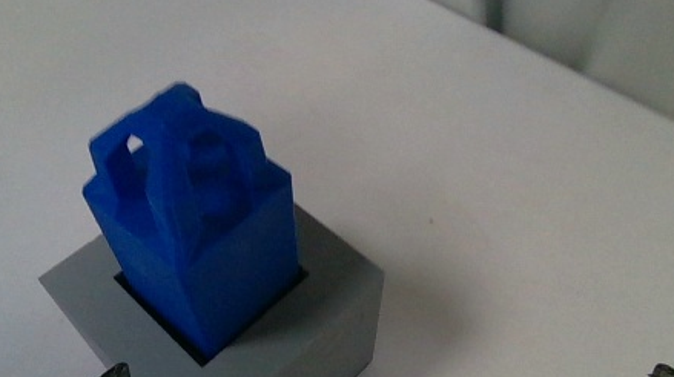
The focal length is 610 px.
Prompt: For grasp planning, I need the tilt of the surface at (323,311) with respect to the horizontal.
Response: 2 deg

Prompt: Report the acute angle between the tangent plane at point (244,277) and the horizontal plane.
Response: 88 deg

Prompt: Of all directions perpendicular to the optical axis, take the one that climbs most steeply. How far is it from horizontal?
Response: 42 deg

